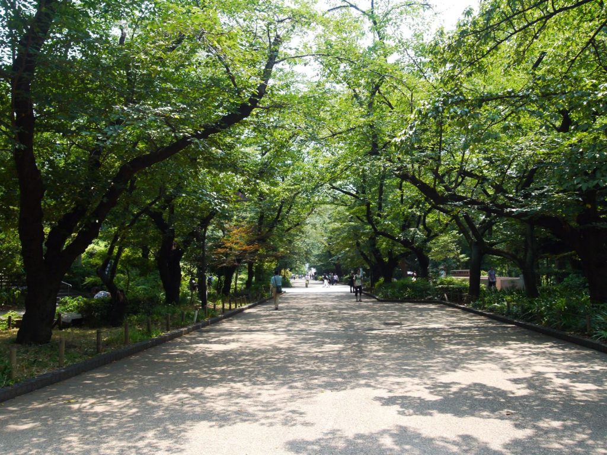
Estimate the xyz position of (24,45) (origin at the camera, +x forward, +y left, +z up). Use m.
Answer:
(8.28, 4.91, 3.21)

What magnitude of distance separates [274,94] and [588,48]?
767 centimetres

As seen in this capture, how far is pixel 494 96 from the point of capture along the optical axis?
845 centimetres

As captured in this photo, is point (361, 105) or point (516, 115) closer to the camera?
point (516, 115)

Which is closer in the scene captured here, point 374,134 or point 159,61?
point 159,61

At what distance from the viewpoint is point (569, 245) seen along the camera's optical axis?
1387 centimetres

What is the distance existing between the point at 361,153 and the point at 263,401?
43.9 feet

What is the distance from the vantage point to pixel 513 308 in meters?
15.6

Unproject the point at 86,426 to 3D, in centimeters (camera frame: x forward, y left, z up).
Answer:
(521, 240, -221)

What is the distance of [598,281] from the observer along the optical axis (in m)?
13.0

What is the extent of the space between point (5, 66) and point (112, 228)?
9.29m

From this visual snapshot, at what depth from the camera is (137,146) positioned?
12562mm

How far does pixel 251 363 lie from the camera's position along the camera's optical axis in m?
8.99

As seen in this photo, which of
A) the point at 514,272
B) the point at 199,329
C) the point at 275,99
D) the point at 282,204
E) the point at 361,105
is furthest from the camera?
the point at 514,272

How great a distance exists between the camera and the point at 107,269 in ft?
70.4

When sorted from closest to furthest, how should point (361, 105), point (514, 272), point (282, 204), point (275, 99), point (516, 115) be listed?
1. point (516, 115)
2. point (275, 99)
3. point (361, 105)
4. point (282, 204)
5. point (514, 272)

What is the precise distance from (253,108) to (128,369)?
6449mm

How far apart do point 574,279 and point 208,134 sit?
2074 cm

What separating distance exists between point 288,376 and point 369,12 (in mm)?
13756

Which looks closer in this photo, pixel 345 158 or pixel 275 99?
pixel 275 99

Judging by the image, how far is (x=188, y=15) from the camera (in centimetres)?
981

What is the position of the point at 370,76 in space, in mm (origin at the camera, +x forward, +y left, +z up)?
(15445, -2191, 4976)

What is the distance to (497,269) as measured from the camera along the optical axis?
1510 inches
